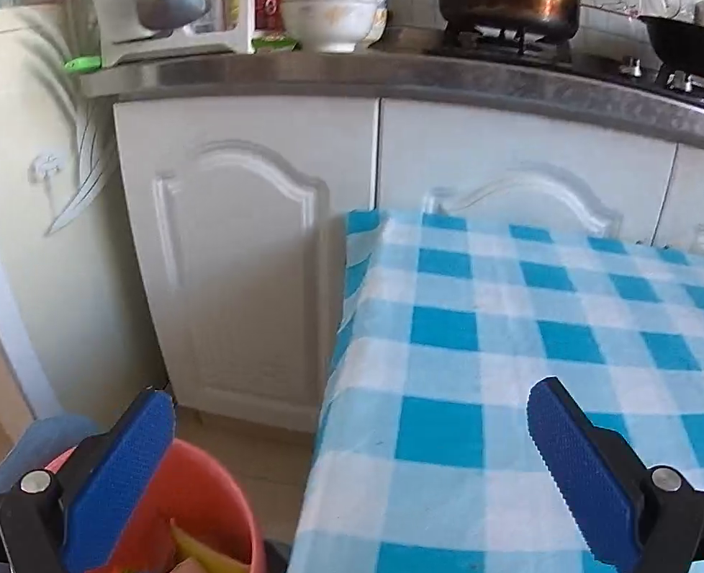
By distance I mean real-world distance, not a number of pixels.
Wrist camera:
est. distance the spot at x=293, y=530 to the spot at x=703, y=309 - 77.0 centimetres
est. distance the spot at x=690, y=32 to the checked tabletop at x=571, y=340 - 63.8 centimetres
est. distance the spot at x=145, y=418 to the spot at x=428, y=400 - 22.5 centimetres
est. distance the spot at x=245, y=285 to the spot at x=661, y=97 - 65.4 centimetres
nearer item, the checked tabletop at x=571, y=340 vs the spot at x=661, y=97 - the checked tabletop at x=571, y=340
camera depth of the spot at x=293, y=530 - 75.5 centimetres
